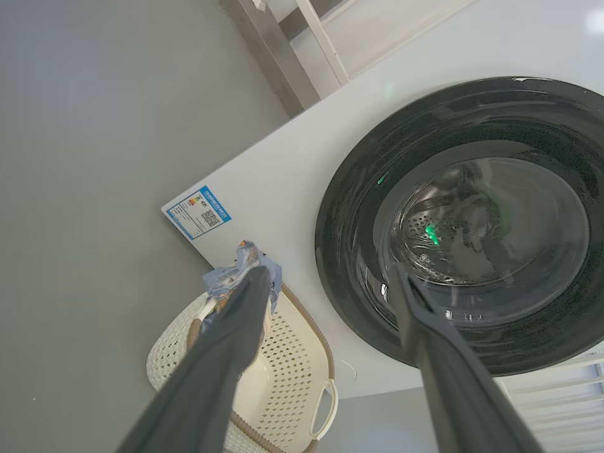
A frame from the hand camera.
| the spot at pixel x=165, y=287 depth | 528mm |
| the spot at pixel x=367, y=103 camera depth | 369mm |
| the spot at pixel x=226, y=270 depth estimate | 397mm |
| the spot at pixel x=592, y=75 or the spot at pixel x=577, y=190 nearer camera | the spot at pixel x=592, y=75 |
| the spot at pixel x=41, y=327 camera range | 387mm |
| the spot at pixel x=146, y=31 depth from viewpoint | 708mm |
